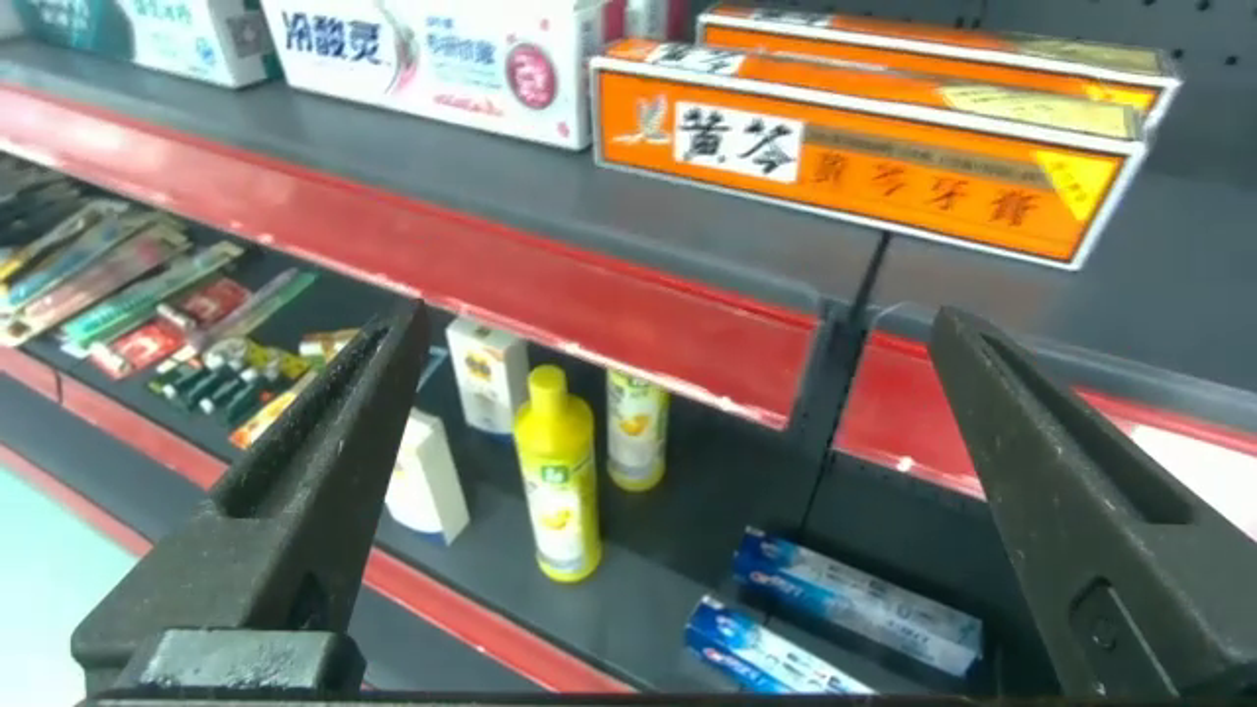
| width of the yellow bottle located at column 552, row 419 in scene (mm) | 55 |
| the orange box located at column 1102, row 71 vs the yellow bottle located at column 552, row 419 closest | orange box |
